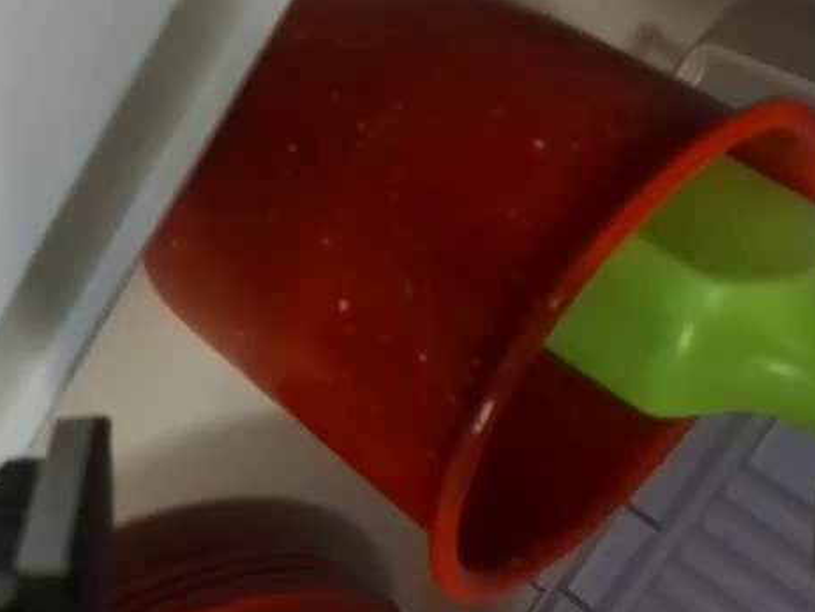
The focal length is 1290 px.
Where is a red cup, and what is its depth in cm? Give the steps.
Location: (454, 147)
Endpoints: (345, 459), (593, 39)
Apparent size = √((593 - 345)² + (459 - 39)²) = 488 px
True size ≈ 7.6 cm
Depth = focal length × true size / apparent size = 1290 × 7.6 / 488 = 20.1 cm
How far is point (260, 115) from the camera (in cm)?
20.9
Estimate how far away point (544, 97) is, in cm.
19.1
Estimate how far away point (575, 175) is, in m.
0.181
